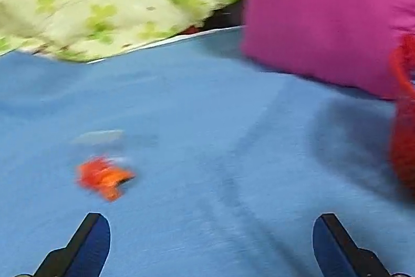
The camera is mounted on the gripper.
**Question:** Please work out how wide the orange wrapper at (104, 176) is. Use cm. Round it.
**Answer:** approx. 5 centimetres

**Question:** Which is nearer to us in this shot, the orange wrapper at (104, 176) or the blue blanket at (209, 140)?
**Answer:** the orange wrapper

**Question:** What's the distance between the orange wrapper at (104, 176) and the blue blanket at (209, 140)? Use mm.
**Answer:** approx. 153 millimetres

